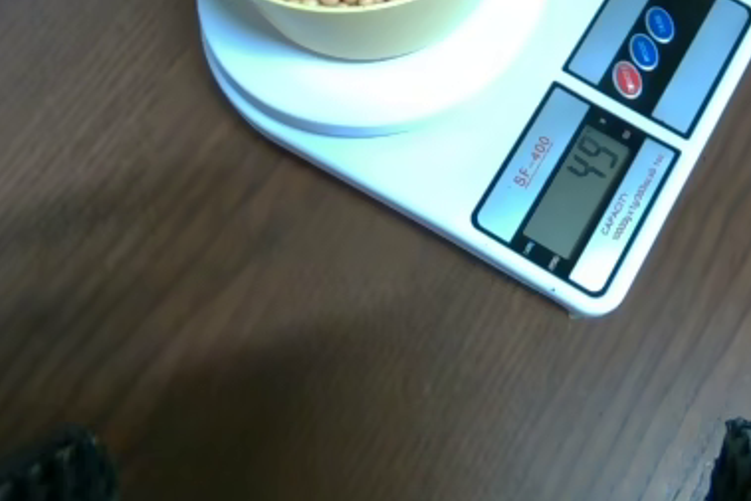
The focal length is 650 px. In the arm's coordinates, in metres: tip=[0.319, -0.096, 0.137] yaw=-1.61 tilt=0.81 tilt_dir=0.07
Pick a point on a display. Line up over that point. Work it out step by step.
Display: at (595, 161)
Spot straight below the gripper: (456, 473)
Offset right in the image ≈ 0.055 m
Offset up in the image ≈ 0.111 m
Image right, in the arm's axes = (cos(yaw), sin(yaw)) = (cos(-1.61), sin(-1.61)) = (-0.039, -0.999)
Image up, in the arm's axes = (-sin(yaw), cos(yaw)) = (0.999, -0.039)
Move = offset right × image right + offset up × image up = 0.055 × (-0.039, -0.999) + 0.111 × (0.999, -0.039) = (0.109, -0.059) m
Goal = tip + move = (0.319, -0.096) + (0.109, -0.059) = (0.428, -0.155) m
Distance to move = √(0.109² + (-0.059)²) = 0.124 m
Lined up to begin with (within 0.02 m)? 0.124 ≥ 0.02, so no
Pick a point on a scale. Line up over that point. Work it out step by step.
Scale: at (524, 133)
Spot straight below the gripper: (456, 473)
Offset right in the image ≈ 0.029 m
Offset up in the image ≈ 0.122 m
Image right, in the arm's axes = (cos(yaw), sin(yaw)) = (cos(-1.61), sin(-1.61)) = (-0.039, -0.999)
Image up, in the arm's axes = (-sin(yaw), cos(yaw)) = (0.999, -0.039)
Move = offset right × image right + offset up × image up = 0.029 × (-0.039, -0.999) + 0.122 × (0.999, -0.039) = (0.121, -0.034) m
Goal = tip + move = (0.319, -0.096) + (0.121, -0.034) = (0.440, -0.130) m
Distance to move = √(0.121² + (-0.034)²) = 0.126 m
Lined up to begin with (within 0.02 m)? 0.126 ≥ 0.02, so no
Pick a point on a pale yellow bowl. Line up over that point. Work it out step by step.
Pale yellow bowl: at (387, 30)
Spot straight below the gripper: (456, 473)
Offset right in the image ≈ -0.017 m
Offset up in the image ≈ 0.138 m
Image right, in the arm's axes = (cos(yaw), sin(yaw)) = (cos(-1.61), sin(-1.61)) = (-0.039, -0.999)
Image up, in the arm's axes = (-sin(yaw), cos(yaw)) = (0.999, -0.039)
Move = offset right × image right + offset up × image up = -0.017 × (-0.039, -0.999) + 0.138 × (0.999, -0.039) = (0.139, 0.012) m
Goal = tip + move = (0.319, -0.096) + (0.139, 0.012) = (0.458, -0.084) m
Distance to move = √(0.139² + 0.012²) = 0.140 m
Lined up to begin with (within 0.02 m)? 0.140 ≥ 0.02, so no
